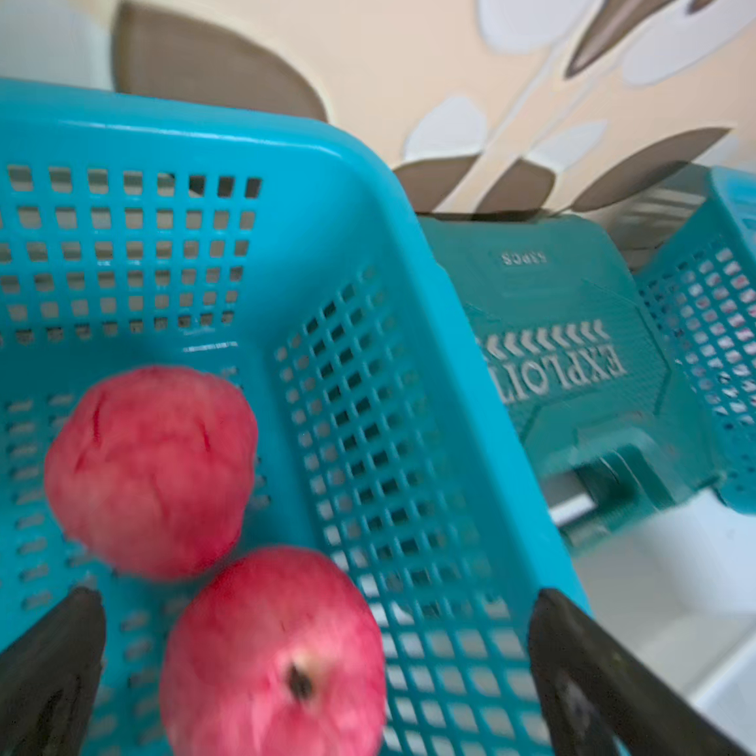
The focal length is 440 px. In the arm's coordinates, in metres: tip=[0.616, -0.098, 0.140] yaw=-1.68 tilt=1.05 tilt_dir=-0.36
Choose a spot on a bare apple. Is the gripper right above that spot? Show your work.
Bare apple: at (274, 662)
Where the gripper would land: (267, 615)
Offset right in the image ≈ 0.002 m
Offset up in the image ≈ -0.011 m
Image right, in the arm's axes = (cos(yaw), sin(yaw)) = (cos(-1.68), sin(-1.68)) = (-0.109, -0.994)
Image up, in the arm's axes = (-sin(yaw), cos(yaw)) = (0.994, -0.109)
Move = offset right × image right + offset up × image up = 0.002 × (-0.109, -0.994) + (-0.011) × (0.994, -0.109) = (-0.011, -0.001) m
Goal = tip + move = (0.616, -0.098) + (-0.011, -0.001) = (0.605, -0.099) m
Distance to move = √((-0.011)² + (-0.001)²) = 0.011 m
Lined up (within 0.02 m)? 0.011 < 0.02, so yes
